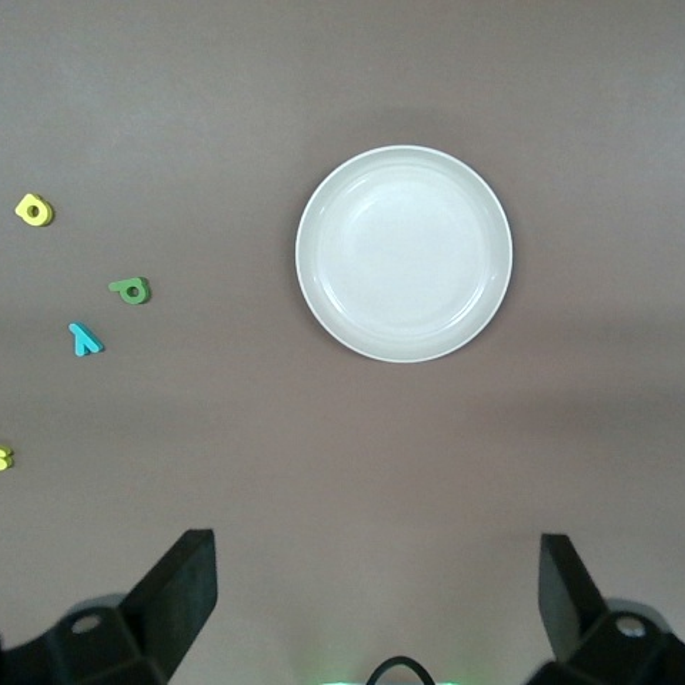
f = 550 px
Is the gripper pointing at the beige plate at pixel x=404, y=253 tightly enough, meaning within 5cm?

no

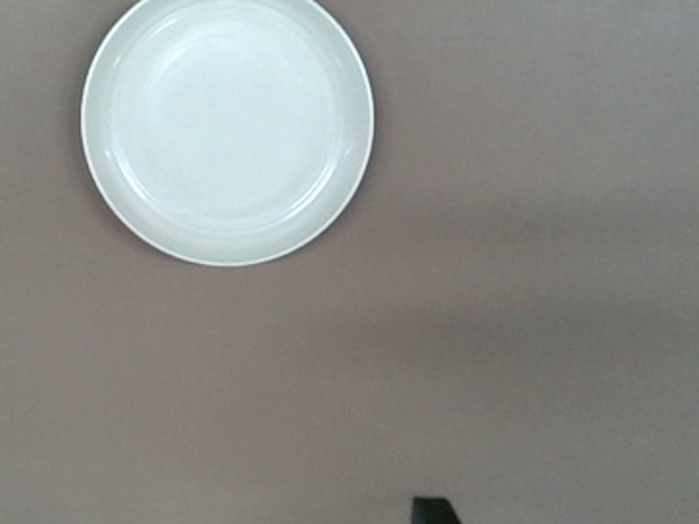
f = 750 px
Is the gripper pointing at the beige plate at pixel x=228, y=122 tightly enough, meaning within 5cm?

no

